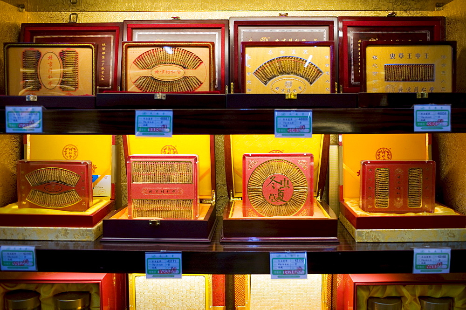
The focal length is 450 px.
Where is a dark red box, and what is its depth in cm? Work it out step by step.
Location: (275, 34)
Edge pixels: (229, 45), (337, 21)
Span in pixels = sqrt((337 - 229)**2 + (45 - 21)**2) = 111 px
Actual span ~ 35.7 cm
Depth = focal length * actual span / span in pixels = 450 * 35.7 / 111 = 144.7 cm
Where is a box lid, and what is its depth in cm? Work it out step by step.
Location: (273, 147)
Edge pixels: (225, 158), (328, 153)
Span in pixels = sqrt((328 - 225)**2 + (158 - 153)**2) = 103 px
Actual span ~ 33.5 cm
Depth = focal length * actual span / span in pixels = 450 * 33.5 / 103 = 146.4 cm
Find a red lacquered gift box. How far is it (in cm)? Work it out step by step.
Location: (55, 185)
Edge pixels: (17, 183), (91, 186)
Span in pixels = sqrt((91 - 17)**2 + (186 - 183)**2) = 74 px
Actual span ~ 21.6 cm
Depth = focal length * actual span / span in pixels = 450 * 21.6 / 74 = 131.4 cm
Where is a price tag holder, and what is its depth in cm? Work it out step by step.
Location: (154, 123)
Edge pixels: (135, 123), (172, 122)
Span in pixels = sqrt((172 - 135)**2 + (123 - 122)**2) = 37 px
Actual span ~ 9.4 cm
Depth = focal length * actual span / span in pixels = 450 * 9.4 / 37 = 114.3 cm
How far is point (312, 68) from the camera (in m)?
1.29
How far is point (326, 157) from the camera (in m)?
1.46
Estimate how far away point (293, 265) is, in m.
1.17
